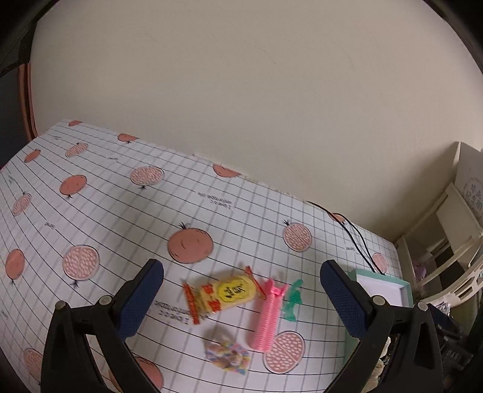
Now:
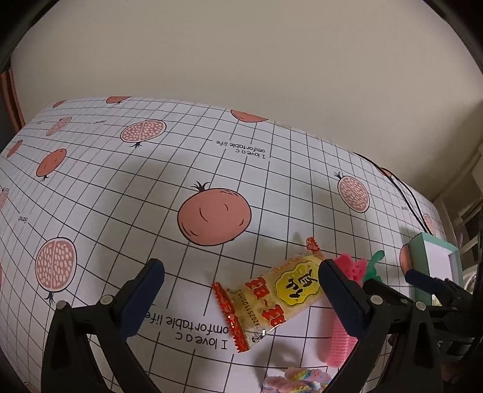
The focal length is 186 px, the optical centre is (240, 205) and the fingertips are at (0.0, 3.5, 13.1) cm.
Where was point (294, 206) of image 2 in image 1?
[244, 244]
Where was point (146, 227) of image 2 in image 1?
[148, 248]
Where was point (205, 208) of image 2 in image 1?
[185, 240]
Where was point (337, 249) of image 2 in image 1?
[270, 275]
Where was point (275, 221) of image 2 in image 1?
[228, 253]
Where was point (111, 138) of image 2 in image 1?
[123, 177]
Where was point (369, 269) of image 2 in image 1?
[291, 290]
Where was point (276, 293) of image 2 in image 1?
[217, 293]
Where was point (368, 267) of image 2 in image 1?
[290, 289]
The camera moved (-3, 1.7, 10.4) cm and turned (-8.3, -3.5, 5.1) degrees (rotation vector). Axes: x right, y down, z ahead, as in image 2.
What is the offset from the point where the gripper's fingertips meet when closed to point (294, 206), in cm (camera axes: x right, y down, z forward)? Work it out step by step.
Same point in image 1: (244, 244)
Lens distortion: small
With the camera's turn undone = (244, 244) rotated by (8.3, 3.5, -5.1) degrees = (257, 216)
Shift in x = 257 − 294 = -37 px
Pixels from centre = 257 − 240 = 17 px
Depth = (focal length × move right − pixels from centre × move ahead) / shift = (186 × (-3) − 17 × 10.4) / (-37) = (-558 − 176.8) / (-37) = -734.8 / (-37) = 19.9 cm
Right of the camera ≈ 6.0 cm
Down from the camera ≈ 0.1 cm
Offset = (right, down, depth) − fingertips = (6.0, 0.1, 19.9) − (0.0, 3.5, 13.1) = (6.0, -3.4, 6.8) cm
Between the fingers? no
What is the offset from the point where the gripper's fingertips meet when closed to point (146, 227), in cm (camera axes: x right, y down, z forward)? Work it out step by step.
Same point in image 1: (148, 248)
Lens distortion: too large to triangulate
Estimated depth ≈ 14.7 cm
Right of the camera ≈ -8.2 cm
Down from the camera ≈ 1.9 cm
Offset = (right, down, depth) − fingertips = (-8.2, 1.9, 14.7) − (0.0, 3.5, 13.1) = (-8.2, -1.6, 1.6) cm
Between the fingers? no
